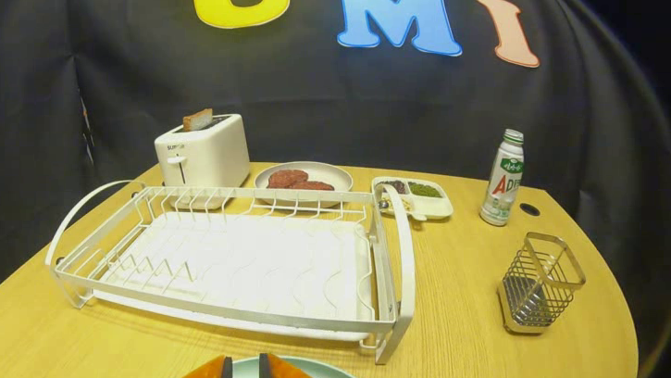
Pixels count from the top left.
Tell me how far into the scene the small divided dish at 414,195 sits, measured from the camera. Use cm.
Looks like 60.5 cm.
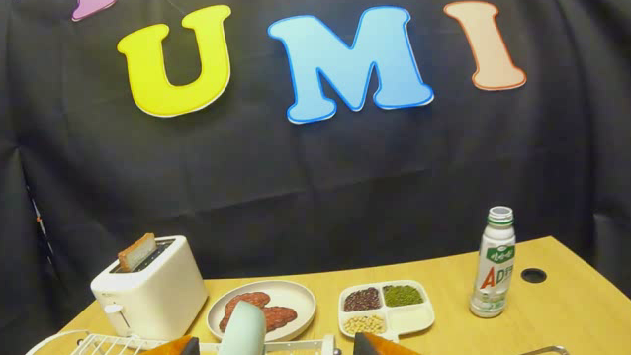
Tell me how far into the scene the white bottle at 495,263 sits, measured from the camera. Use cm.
Looks like 38.8 cm.
